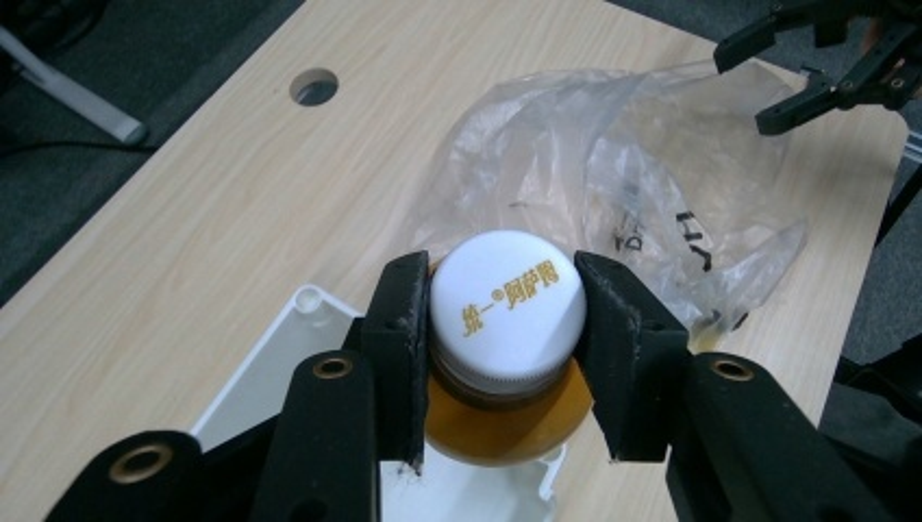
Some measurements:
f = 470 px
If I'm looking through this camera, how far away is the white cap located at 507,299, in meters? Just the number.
0.09
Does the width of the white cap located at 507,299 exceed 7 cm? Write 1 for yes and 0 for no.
0
